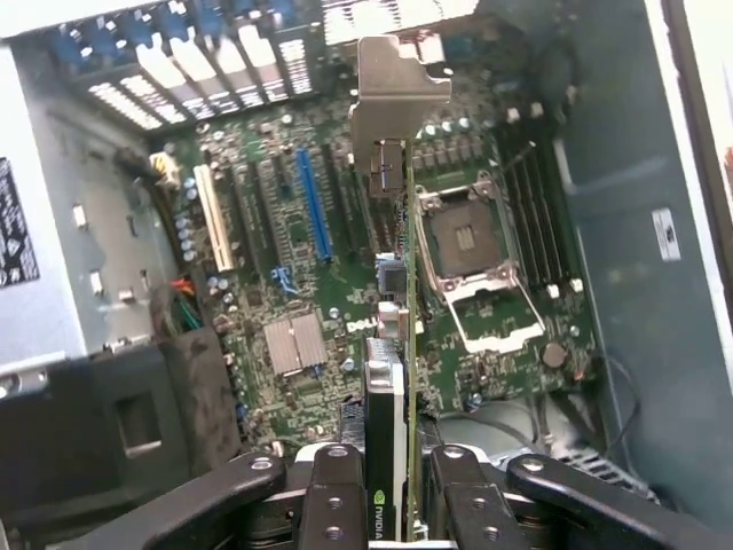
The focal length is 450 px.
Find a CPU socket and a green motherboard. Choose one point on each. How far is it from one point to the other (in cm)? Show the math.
CPU socket: at (470, 254), depth ≈ 37.7 cm
Green motherboard: at (304, 245), depth ≈ 37.5 cm
Gap across the image ≈ 13.9 cm
Depth gap = 37.7 - 37.5 = 0.2 cm
Total distance = √(gap across the image² + depth gap²) = √(13.9² + 0.2²) = 13.9 cm
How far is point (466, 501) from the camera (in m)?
0.084
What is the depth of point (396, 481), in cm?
12.4
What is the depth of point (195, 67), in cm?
28.5
